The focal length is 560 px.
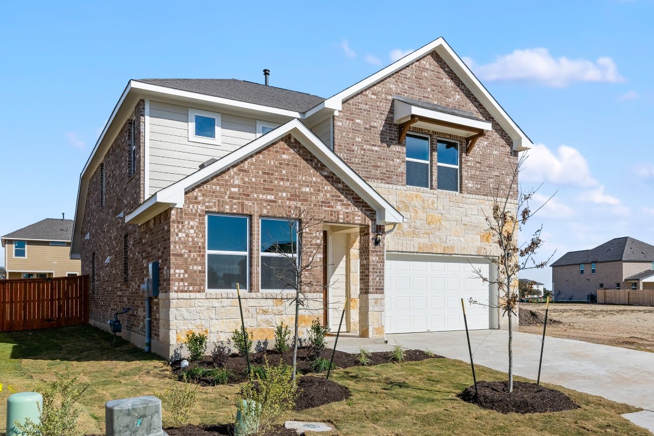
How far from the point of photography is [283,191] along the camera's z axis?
40.8 feet

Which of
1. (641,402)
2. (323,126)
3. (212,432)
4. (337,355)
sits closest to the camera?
(212,432)

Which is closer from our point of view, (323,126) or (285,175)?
(285,175)

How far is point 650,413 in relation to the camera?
8243 millimetres

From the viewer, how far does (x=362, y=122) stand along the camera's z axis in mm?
16017

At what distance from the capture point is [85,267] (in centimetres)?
2379

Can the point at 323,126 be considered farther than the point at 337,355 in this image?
Yes

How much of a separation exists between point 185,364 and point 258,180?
4097mm

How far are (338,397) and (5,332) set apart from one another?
15.0 meters

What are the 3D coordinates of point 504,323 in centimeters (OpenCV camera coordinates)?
(583, 345, 1821)

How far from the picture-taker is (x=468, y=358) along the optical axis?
1213 cm

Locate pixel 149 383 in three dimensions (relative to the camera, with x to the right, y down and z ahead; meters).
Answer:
(-3.03, 2.83, 9.63)

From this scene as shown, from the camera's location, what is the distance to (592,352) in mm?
13124

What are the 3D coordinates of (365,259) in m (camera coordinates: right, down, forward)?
(0.95, 1.02, 13.72)

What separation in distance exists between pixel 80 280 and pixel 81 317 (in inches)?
54.2

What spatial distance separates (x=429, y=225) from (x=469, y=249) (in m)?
1.88

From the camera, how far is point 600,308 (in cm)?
4068

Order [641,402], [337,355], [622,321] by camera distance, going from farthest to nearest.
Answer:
1. [622,321]
2. [337,355]
3. [641,402]

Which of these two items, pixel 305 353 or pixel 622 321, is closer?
pixel 305 353

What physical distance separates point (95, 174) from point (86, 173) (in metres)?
1.25

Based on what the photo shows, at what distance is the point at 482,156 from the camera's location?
18.1 m

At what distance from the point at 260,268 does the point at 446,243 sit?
7159 millimetres

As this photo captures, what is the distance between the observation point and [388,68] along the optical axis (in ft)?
54.4
